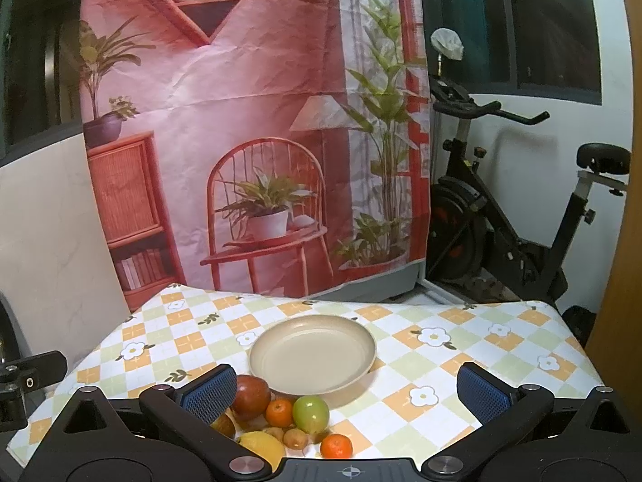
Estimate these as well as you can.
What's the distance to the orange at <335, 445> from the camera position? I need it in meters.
The camera is 0.351 m from the orange at <335, 445>.
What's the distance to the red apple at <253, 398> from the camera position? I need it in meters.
The camera is 0.398 m from the red apple at <253, 398>.
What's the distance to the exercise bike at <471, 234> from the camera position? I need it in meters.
The camera is 1.383 m from the exercise bike at <471, 234>.
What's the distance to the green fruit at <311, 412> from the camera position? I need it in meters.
The camera is 0.383 m from the green fruit at <311, 412>.
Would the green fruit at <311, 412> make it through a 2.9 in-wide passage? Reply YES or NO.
YES.
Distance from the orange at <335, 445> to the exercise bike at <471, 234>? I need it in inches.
Best guess: 48.7 in.
